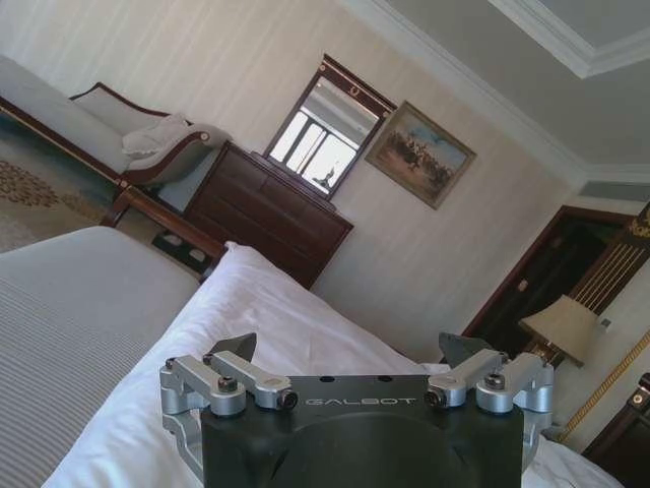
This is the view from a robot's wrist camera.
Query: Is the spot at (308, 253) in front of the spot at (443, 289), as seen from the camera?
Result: Yes.
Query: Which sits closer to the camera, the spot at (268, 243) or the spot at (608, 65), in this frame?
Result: The nearer one is the spot at (608, 65).
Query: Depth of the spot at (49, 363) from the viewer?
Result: 0.78 m or so.
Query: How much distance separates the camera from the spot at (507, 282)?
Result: About 3.71 m from the camera.
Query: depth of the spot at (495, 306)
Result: I'd estimate 3.72 m.
